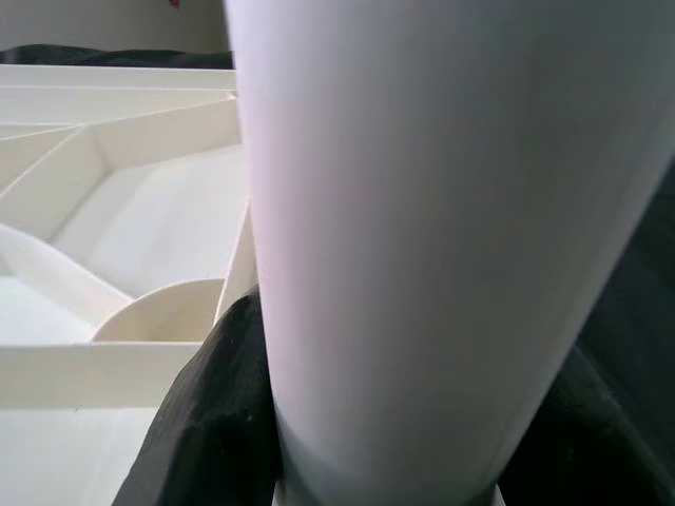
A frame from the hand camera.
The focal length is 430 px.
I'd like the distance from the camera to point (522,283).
4.9 cm
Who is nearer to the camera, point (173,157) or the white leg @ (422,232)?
the white leg @ (422,232)
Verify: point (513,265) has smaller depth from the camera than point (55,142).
yes
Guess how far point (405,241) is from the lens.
4.6 cm
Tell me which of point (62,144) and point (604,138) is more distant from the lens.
point (62,144)
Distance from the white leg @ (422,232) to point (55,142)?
28.8 cm
